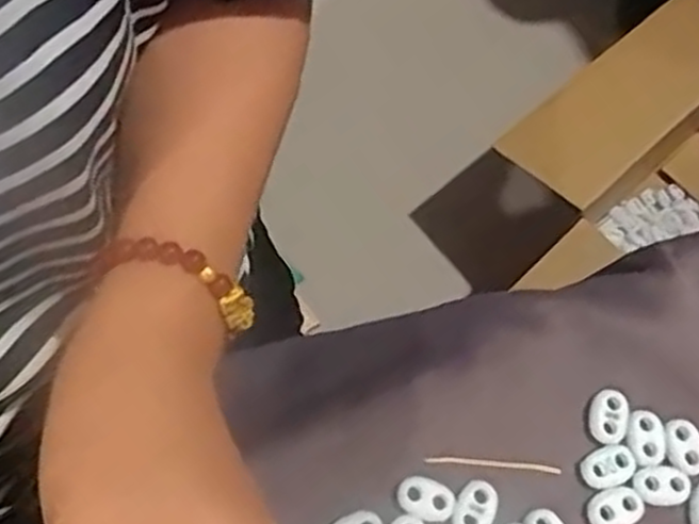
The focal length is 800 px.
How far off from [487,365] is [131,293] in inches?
5.87

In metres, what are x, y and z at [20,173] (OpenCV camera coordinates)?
(-0.102, -0.028, 0.251)

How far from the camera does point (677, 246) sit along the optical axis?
0.364 meters

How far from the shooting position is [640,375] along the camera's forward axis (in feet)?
1.098

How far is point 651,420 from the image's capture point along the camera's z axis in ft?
1.080

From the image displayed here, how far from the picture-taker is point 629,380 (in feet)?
1.096

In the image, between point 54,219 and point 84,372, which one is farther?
point 54,219

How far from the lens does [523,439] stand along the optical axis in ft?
1.064

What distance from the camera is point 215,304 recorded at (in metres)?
0.279

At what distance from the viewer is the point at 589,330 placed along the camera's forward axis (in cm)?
34.3

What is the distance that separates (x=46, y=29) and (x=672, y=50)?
0.860 metres

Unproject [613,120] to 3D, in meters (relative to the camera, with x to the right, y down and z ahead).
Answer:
(0.334, -0.179, 1.023)

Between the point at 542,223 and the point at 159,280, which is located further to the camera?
the point at 542,223

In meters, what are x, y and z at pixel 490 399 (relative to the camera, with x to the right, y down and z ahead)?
(0.058, 0.056, 0.328)

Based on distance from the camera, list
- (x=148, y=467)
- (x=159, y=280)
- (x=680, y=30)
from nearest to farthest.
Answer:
(x=148, y=467)
(x=159, y=280)
(x=680, y=30)

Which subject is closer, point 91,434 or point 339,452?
point 91,434

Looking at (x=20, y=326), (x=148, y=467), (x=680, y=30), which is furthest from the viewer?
(x=680, y=30)

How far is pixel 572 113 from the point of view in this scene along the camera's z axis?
105.3cm

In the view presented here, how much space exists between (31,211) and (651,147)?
874 mm

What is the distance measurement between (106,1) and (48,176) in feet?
0.191

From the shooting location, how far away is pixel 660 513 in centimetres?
31.7

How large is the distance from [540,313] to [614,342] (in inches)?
1.28
